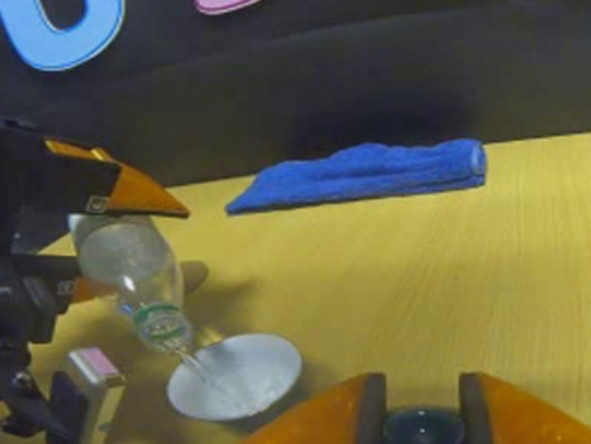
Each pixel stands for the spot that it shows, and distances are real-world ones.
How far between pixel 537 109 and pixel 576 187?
0.198 metres

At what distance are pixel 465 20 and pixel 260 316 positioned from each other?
1.591ft

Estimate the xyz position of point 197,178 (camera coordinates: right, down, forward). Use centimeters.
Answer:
(-18.5, -8.9, 88.5)

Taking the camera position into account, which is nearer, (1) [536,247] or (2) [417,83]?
(1) [536,247]

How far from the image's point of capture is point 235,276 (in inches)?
21.30

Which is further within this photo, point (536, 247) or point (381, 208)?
point (381, 208)

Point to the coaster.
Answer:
(232, 378)

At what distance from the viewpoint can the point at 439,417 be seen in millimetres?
112

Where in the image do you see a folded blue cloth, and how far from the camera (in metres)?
[363, 173], 0.689 metres

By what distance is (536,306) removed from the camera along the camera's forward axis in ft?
1.063

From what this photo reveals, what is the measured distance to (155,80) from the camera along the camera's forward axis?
0.759m

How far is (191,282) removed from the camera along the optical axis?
55.4 cm

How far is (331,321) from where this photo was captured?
0.403 metres

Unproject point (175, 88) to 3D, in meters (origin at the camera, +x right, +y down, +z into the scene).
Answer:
(-0.209, -0.244, 0.759)

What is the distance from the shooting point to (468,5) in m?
0.539

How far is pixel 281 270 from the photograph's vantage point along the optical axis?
0.519 m

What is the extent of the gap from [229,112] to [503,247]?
51.5cm

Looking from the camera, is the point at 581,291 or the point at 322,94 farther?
the point at 322,94

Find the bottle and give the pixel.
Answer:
[136, 262]

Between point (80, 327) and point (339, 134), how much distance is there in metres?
0.488
